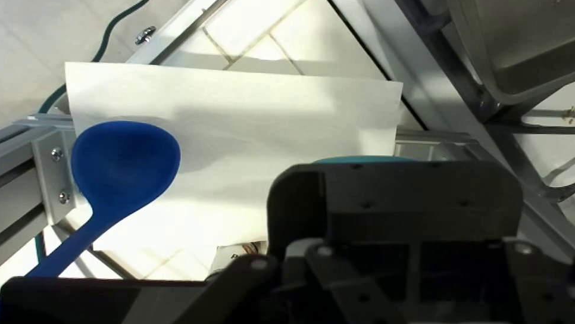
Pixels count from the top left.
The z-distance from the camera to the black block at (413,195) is 138 mm.
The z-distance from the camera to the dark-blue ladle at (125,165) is 383 mm.
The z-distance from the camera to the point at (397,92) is 377 mm.
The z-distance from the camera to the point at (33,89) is 1468 mm.
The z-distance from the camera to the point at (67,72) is 377 mm.
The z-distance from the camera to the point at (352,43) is 412 mm.
